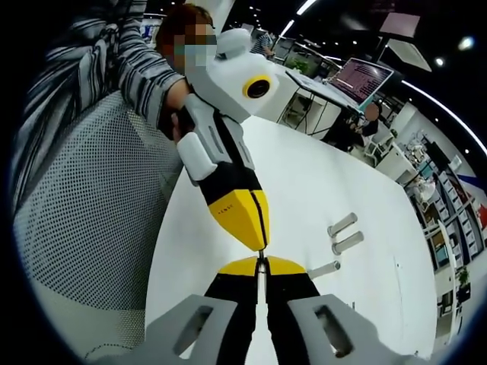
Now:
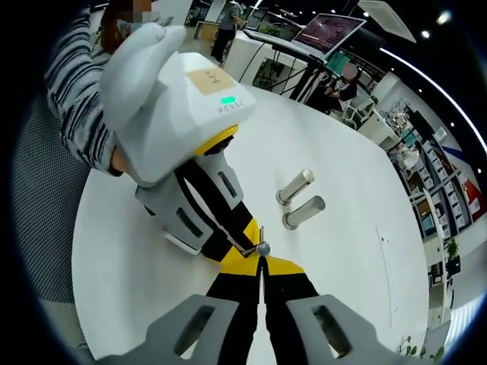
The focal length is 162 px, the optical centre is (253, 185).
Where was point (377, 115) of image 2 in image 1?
[396, 149]
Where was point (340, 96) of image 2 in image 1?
[363, 132]
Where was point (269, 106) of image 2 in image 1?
[315, 152]
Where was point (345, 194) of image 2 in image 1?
[371, 229]
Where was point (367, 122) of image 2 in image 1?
[387, 157]
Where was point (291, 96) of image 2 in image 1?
[324, 138]
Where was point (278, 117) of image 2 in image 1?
[323, 164]
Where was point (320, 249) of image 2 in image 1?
[354, 270]
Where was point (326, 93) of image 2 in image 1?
[350, 128]
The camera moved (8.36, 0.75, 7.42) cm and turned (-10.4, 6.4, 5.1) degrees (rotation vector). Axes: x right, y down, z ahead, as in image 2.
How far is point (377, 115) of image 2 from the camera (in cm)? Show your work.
In image 1: (396, 149)
Lens distortion: too large to triangulate
Estimated depth ≈ 225.3 cm
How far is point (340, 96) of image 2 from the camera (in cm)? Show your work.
In image 1: (363, 132)
Lens distortion: too large to triangulate
Estimated depth ≈ 171.1 cm
